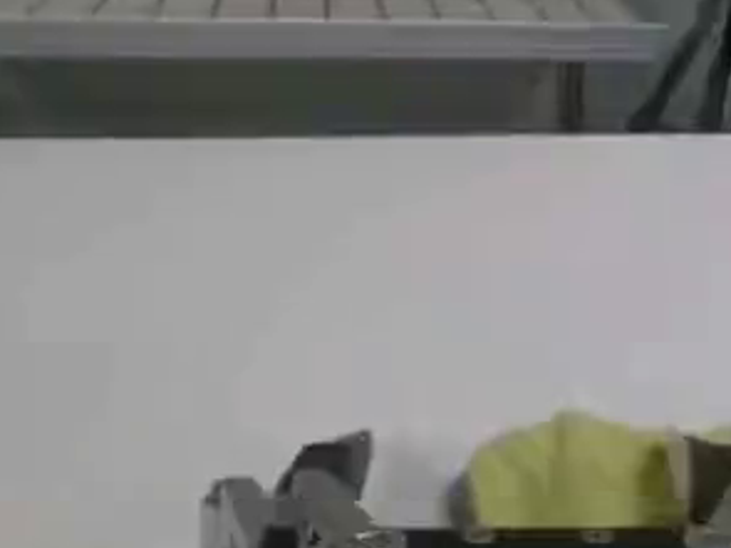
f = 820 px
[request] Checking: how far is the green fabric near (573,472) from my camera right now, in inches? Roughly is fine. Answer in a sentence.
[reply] The distance between the lens and the green fabric near (573,472) is 8 inches.
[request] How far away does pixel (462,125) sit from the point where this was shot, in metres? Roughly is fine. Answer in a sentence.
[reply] Looking through the camera, pixel (462,125) is about 1.26 metres away.
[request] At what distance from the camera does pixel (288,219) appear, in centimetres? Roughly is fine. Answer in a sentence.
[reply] Seen from the camera, pixel (288,219) lies at a depth of 34 centimetres.
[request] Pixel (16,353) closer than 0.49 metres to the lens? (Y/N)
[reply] Y
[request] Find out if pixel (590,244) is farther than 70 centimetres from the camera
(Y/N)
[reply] N
